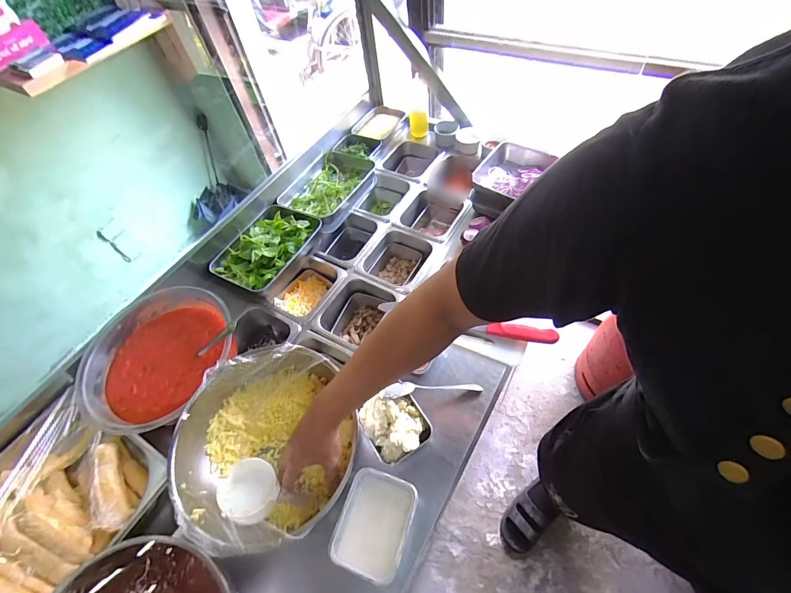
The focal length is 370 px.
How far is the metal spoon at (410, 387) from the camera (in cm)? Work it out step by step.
Edge pixels: (378, 394), (481, 386)
True size across the line of sight ≈ 19.1 cm
Size in pixels = sqrt((481 - 378)^2 + (394 - 386)^2) = 103 px
Depth = focal length * true size / size in pixels = 370 * 19.1 / 103 = 68.6 cm
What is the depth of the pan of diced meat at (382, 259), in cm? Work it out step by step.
Edge pixels: (369, 251), (424, 278)
True size across the line of sight ≈ 15.9 cm
Size in pixels = sqrt((424 - 369)^2 + (278 - 251)^2) = 61 px
Depth = focal length * true size / size in pixels = 370 * 15.9 / 61 = 96.4 cm
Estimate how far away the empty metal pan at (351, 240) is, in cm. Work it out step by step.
Edge pixels: (363, 215), (331, 262)
True size across the line of sight ≈ 15.6 cm
Size in pixels = sqrt((363 - 331)^2 + (262 - 215)^2) = 57 px
Depth = focal length * true size / size in pixels = 370 * 15.6 / 57 = 101.3 cm
